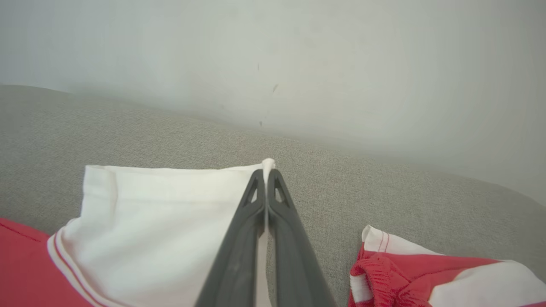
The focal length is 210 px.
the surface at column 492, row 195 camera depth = 28.1 cm
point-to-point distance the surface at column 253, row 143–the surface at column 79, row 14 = 45.2 cm
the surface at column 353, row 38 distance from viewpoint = 28.4 cm
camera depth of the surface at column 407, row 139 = 36.4 cm
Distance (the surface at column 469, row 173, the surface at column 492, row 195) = 10.5 cm
